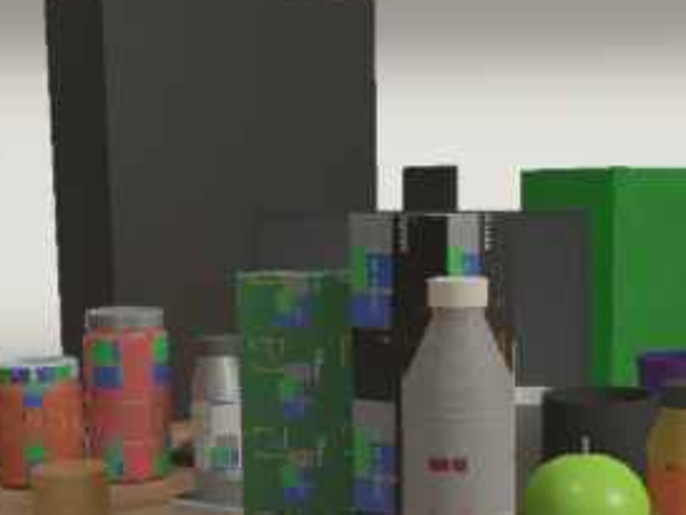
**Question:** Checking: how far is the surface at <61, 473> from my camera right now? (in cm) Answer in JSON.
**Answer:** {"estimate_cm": 82.7}

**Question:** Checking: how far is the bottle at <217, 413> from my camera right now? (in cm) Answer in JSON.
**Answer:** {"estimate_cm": 94.4}

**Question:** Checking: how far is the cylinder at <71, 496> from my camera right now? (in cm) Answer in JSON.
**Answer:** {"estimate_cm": 82.4}

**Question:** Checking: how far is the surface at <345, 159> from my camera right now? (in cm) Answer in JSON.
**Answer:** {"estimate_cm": 292.2}

